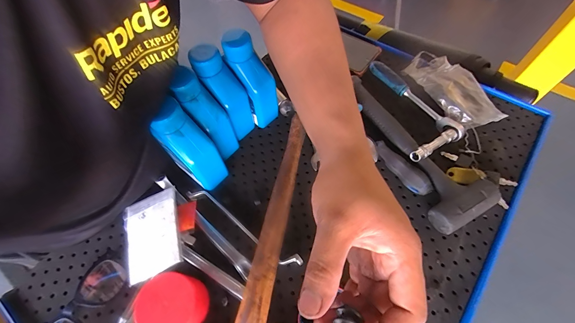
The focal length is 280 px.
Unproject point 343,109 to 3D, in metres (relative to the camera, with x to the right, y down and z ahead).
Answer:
(0.049, -0.045, 0.242)

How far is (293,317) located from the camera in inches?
12.71

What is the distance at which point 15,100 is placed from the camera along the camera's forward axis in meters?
0.179

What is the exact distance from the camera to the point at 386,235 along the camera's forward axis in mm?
180

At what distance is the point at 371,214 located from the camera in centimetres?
18.7

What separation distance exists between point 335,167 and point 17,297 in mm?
423

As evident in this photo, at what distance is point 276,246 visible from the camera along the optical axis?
327 mm

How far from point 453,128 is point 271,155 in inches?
10.80

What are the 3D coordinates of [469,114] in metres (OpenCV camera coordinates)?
(0.282, -0.073, 0.427)

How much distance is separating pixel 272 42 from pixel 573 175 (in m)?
0.827

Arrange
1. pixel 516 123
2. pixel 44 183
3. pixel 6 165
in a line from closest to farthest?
pixel 6 165 < pixel 44 183 < pixel 516 123

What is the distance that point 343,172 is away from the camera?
0.210m

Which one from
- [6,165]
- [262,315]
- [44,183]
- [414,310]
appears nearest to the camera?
[414,310]

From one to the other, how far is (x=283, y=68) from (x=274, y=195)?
15.9cm

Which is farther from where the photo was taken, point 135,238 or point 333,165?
point 135,238

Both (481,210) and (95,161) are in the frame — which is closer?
(95,161)

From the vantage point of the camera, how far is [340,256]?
0.588ft

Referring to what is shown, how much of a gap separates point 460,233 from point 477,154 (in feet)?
0.425

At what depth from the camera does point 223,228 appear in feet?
1.207

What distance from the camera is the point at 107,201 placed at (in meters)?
0.333

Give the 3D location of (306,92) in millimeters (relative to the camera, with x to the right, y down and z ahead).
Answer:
(19, -69, 275)

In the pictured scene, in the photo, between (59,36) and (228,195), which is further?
(228,195)

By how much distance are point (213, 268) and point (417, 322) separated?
9.72 inches
